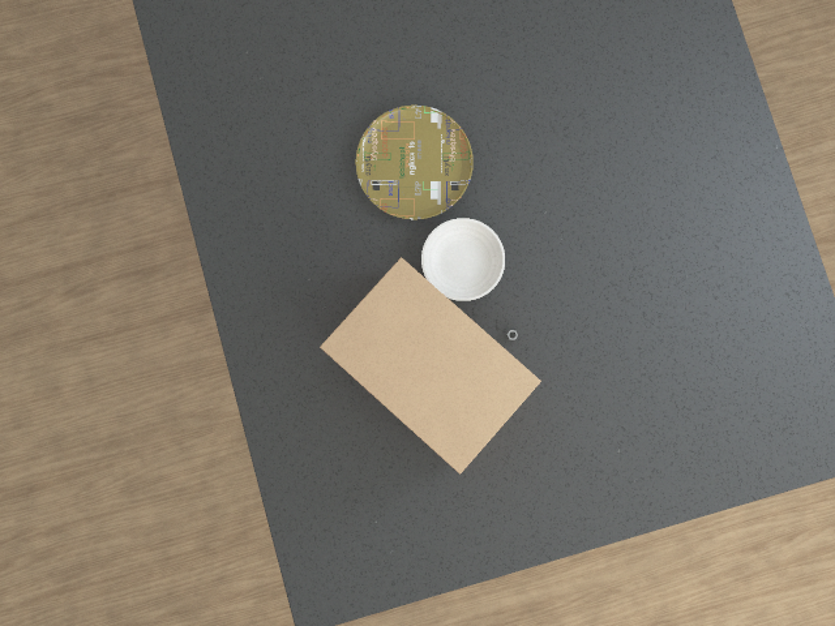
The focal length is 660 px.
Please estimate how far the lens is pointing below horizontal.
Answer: 85 degrees
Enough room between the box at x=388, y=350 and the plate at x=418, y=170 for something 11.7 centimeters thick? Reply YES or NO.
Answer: NO
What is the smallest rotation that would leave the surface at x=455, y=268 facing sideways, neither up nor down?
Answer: 90 degrees
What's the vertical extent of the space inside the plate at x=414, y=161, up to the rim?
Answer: 0.9 centimeters
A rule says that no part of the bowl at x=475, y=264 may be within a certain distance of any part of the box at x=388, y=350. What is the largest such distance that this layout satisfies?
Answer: 0.6 centimeters
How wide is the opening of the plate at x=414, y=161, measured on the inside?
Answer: 15.7 centimeters
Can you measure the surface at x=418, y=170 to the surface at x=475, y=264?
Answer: 15.3 centimeters
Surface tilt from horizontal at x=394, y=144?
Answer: 0 degrees
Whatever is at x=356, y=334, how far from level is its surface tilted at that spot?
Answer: 0 degrees
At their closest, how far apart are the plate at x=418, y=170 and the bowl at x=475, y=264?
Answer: 1.8 centimeters
